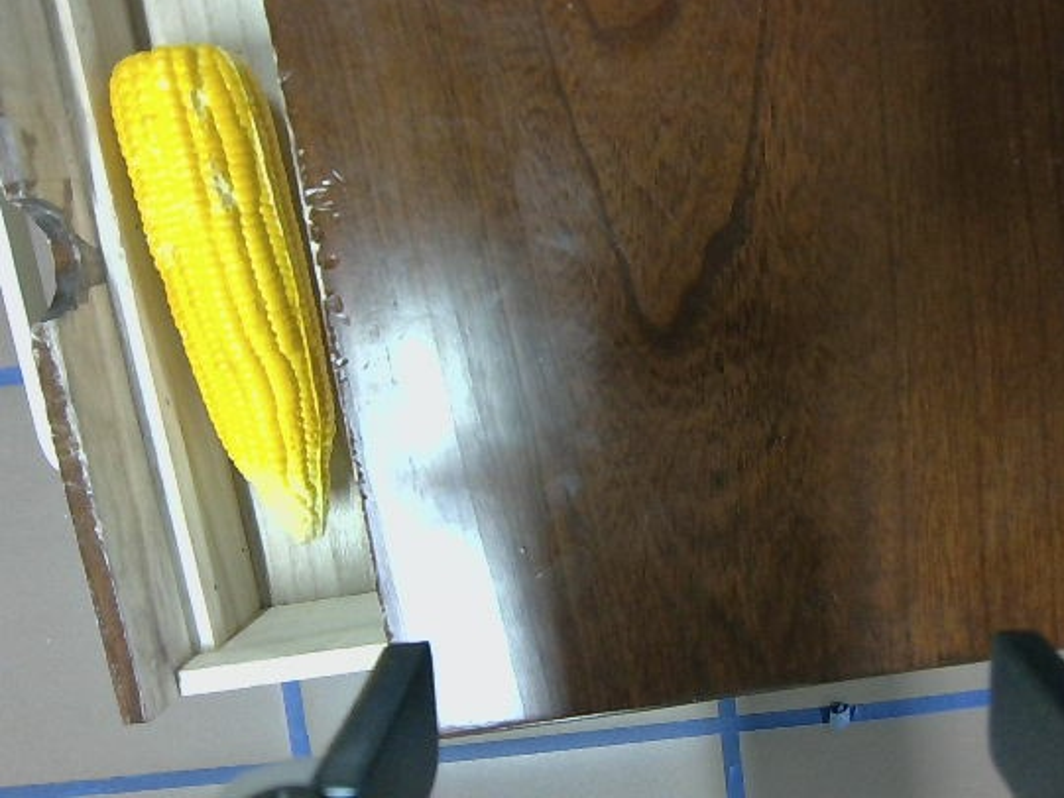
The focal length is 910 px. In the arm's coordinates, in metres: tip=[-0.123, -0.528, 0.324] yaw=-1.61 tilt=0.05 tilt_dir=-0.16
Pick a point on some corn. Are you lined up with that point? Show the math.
Corn: at (199, 144)
Going straight down, the gripper lands at: (676, 491)
Gap right in the picture ~ -0.159 m
Gap up in the picture ~ 0.113 m
Picture right, in the arm's axes = (cos(yaw), sin(yaw)) = (cos(-1.61), sin(-1.61)) = (-0.039, -0.999)
Picture up, in the arm's axes = (-sin(yaw), cos(yaw)) = (0.999, -0.039)
Move = gap right * picture right + gap up * picture up = -0.159 * (-0.039, -0.999) + 0.113 * (0.999, -0.039) = (0.119, 0.154) m
New position = tip + move = (-0.123, -0.528) + (0.119, 0.154) = (-0.004, -0.374) m
Distance to move = sqrt(0.119**2 + 0.154**2) = 0.195 m
Lined up (within 0.02 m)? 0.195 >= 0.02, so no
